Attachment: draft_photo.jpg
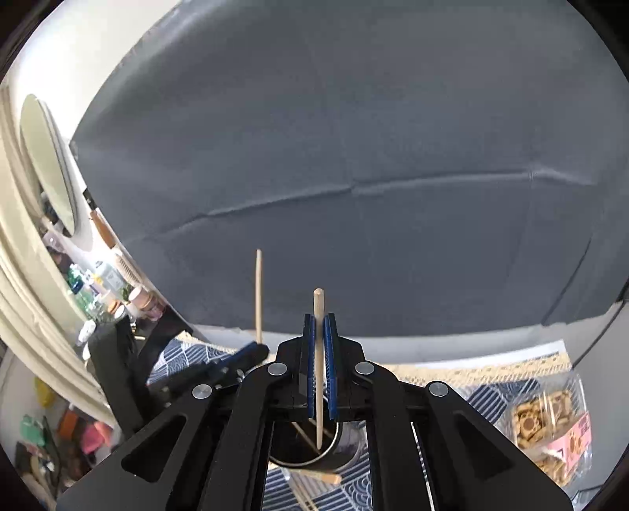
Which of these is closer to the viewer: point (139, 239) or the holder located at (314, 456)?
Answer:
holder located at (314, 456)
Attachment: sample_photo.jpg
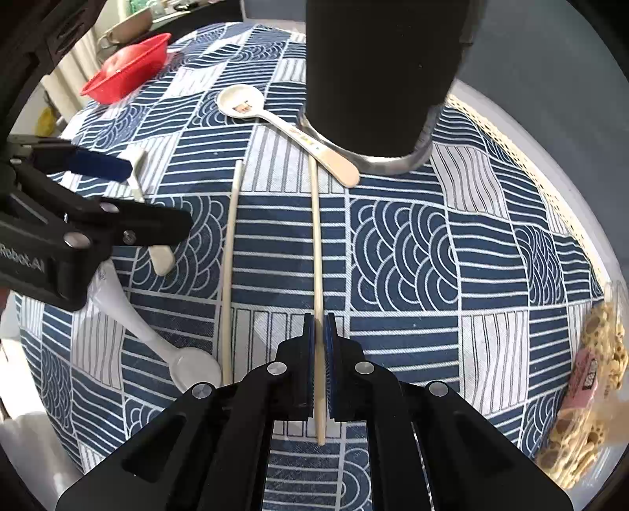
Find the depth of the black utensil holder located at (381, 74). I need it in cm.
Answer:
9.2
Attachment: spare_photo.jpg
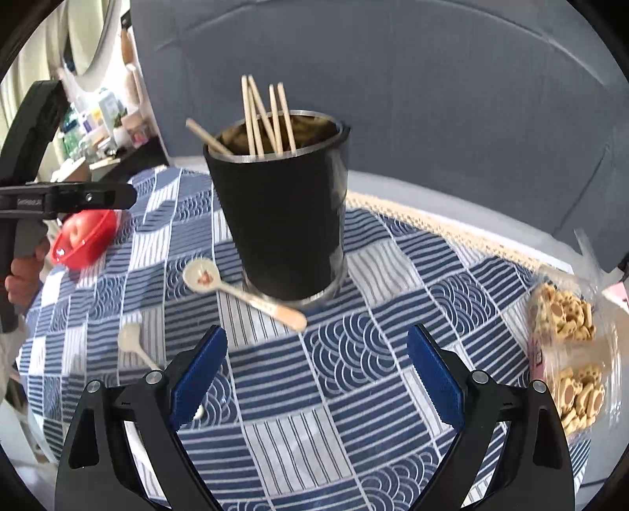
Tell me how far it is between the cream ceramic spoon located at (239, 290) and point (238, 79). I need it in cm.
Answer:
35.1
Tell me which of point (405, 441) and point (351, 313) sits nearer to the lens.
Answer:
point (405, 441)
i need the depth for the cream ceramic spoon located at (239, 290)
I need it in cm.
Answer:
25.0
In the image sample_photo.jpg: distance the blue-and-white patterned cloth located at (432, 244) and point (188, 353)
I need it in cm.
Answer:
16.5
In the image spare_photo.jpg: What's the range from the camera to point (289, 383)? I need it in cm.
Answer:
19.2
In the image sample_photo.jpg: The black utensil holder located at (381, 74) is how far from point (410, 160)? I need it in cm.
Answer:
7.5
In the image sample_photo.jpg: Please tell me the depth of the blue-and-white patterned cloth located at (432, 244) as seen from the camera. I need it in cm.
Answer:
14.3
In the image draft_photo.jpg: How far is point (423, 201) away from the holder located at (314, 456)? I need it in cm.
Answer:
28.9
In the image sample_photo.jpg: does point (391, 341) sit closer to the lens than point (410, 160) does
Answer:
yes
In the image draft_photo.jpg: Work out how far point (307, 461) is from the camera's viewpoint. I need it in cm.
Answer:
18.6
